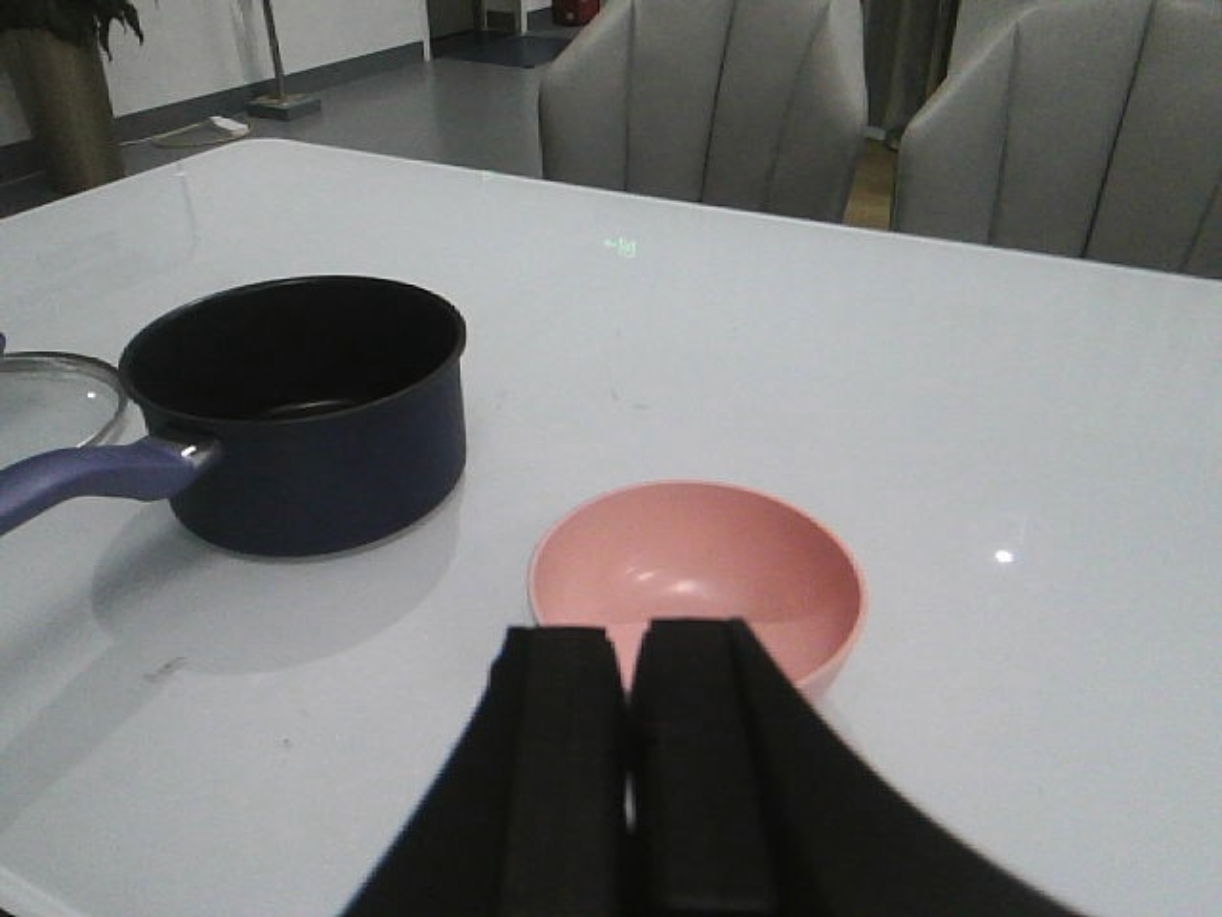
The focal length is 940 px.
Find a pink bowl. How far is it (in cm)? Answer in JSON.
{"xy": [669, 549], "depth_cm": 43.9}
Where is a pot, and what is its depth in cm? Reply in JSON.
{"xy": [298, 400], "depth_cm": 58.2}
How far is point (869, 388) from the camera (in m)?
0.624
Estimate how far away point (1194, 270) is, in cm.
112.2
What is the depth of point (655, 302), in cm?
74.2
